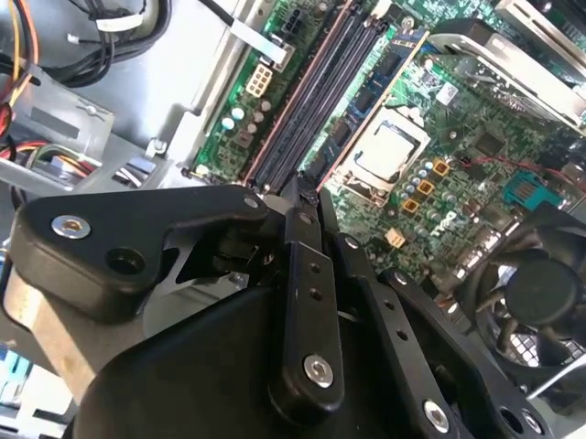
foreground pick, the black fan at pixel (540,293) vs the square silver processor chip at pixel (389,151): The black fan
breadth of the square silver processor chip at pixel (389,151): 0.04 m
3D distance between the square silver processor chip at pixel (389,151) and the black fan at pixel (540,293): 0.13 m
